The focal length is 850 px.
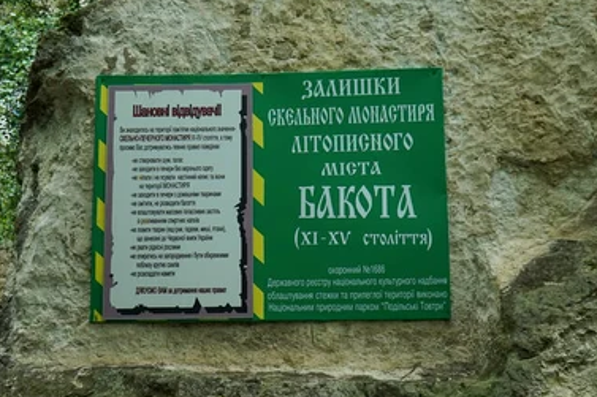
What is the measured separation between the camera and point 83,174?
279 cm

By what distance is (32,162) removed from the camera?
2.91 metres

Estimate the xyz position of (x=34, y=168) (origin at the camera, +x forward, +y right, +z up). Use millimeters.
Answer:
(2896, -906, 103)

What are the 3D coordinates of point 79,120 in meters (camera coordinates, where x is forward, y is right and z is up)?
(2.84, -0.73, 0.26)

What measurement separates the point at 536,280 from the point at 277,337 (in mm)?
796

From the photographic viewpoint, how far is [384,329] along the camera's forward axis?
266cm

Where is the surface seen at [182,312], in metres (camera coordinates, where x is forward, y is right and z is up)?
(2.69, -0.36, -0.36)

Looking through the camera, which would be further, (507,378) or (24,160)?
(24,160)

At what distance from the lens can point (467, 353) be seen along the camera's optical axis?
2618 mm

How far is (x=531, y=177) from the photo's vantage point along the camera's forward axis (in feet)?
8.81

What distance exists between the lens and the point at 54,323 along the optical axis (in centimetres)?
271

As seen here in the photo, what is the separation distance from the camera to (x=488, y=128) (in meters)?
2.71

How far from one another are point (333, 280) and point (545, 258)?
0.64 m

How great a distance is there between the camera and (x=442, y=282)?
2.65 meters

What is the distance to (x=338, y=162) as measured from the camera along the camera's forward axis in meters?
2.73

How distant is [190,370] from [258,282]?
0.34m

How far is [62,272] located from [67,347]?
0.24 meters

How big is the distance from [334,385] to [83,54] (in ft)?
4.48

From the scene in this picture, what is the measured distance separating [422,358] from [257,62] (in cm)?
108
